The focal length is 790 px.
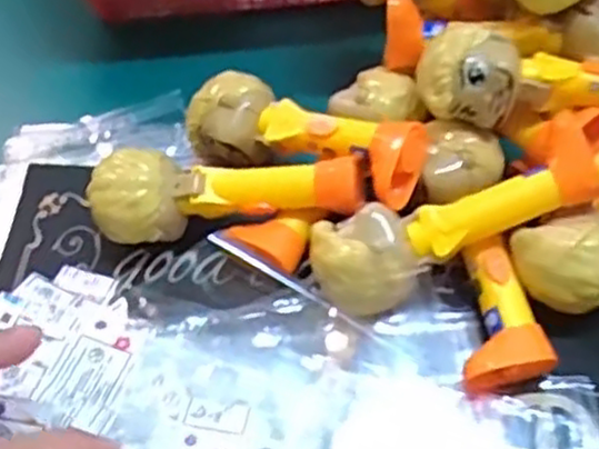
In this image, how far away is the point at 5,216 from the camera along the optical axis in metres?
0.398

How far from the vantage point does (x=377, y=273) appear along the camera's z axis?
0.320 meters

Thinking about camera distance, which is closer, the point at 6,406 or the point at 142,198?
the point at 6,406

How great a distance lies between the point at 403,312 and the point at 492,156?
0.080 m

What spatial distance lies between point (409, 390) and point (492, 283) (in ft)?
0.186

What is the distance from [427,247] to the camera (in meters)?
0.329

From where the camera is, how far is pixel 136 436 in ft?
1.037

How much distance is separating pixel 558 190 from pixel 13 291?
0.245 meters

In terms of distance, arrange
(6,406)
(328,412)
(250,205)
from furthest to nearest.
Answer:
(250,205) → (328,412) → (6,406)

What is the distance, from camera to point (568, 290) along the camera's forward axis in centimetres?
32.1

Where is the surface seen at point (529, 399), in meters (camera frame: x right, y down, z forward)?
(0.095, 0.072, 0.325)

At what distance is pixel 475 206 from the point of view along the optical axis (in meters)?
0.328

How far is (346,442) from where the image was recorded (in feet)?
1.024

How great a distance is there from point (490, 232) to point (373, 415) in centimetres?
8.9

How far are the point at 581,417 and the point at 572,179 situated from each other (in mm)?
96

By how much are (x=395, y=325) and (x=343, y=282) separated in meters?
0.035

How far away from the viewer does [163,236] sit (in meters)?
0.362

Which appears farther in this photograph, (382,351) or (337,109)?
(337,109)

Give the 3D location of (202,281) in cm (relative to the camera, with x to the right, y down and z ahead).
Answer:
(-4.5, 2.6, 36.5)

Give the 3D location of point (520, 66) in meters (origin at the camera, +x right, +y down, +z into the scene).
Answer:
(0.097, -0.069, 0.345)

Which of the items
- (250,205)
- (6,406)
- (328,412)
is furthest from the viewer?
(250,205)

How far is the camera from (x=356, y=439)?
0.313 metres

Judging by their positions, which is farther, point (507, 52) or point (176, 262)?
point (176, 262)
